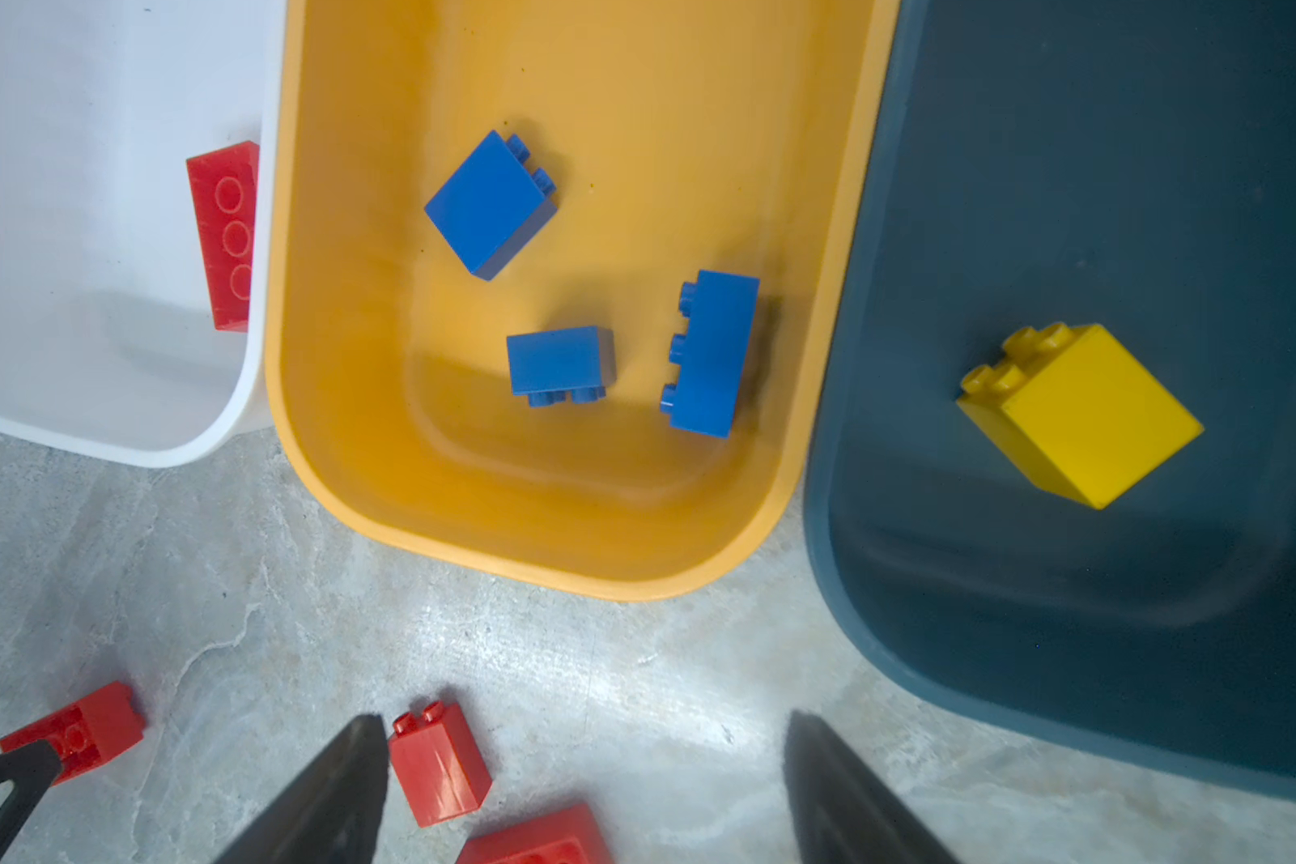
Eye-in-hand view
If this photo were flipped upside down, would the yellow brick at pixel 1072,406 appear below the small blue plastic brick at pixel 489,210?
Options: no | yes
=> no
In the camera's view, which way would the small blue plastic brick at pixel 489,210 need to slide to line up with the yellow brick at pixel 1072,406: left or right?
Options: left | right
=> right
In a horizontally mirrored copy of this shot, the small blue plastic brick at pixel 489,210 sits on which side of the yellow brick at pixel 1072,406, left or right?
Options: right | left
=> right
